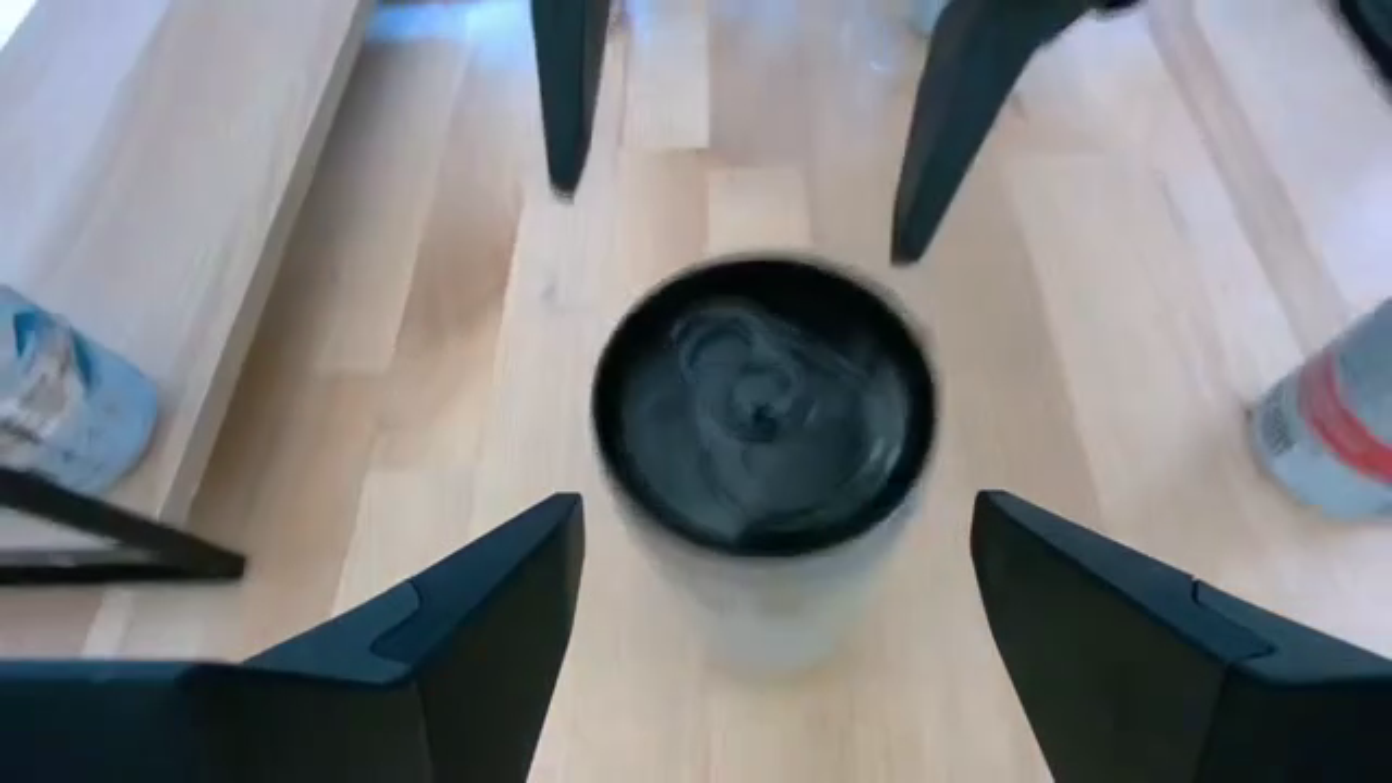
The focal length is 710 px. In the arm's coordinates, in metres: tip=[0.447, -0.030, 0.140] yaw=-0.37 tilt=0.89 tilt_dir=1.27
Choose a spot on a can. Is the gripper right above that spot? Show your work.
Can: at (79, 405)
Spot straight below the gripper: (770, 681)
Gap right in the picture ≈ -0.208 m
Gap up in the picture ≈ 0.068 m
Picture right, in the arm's axes = (cos(yaw), sin(yaw)) = (cos(-0.37), sin(-0.37)) = (0.932, -0.362)
Picture up, in the arm's axes = (-sin(yaw), cos(yaw)) = (0.362, 0.932)
Move = gap right × picture right + gap up × picture up = -0.208 × (0.932, -0.362) + 0.068 × (0.362, 0.932) = (-0.169, 0.139) m
Target = tip + move = (0.447, -0.030) + (-0.169, 0.139) = (0.278, 0.109) m
Length of the move = √((-0.169)² + 0.139²) = 0.219 m
Lined up (within 0.02 m)? 0.219 ≥ 0.02, so no
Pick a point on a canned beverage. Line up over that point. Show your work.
Canned beverage: at (1321, 416)
Spot straight below the gripper: (770, 681)
Gap right in the picture ≈ 0.179 m
Gap up in the picture ≈ 0.070 m
Picture right, in the arm's axes = (cos(yaw), sin(yaw)) = (cos(-0.37), sin(-0.37)) = (0.932, -0.362)
Picture up, in the arm's axes = (-sin(yaw), cos(yaw)) = (0.362, 0.932)
Move = gap right × picture right + gap up × picture up = 0.179 × (0.932, -0.362) + 0.070 × (0.362, 0.932) = (0.192, 0.000) m
Target = tip + move = (0.447, -0.030) + (0.192, 0.000) = (0.639, -0.030) m
Length of the move = √(0.192² + 0.000²) = 0.192 m
Lined up already (within 0.02 m)? 0.192 ≥ 0.02, so no
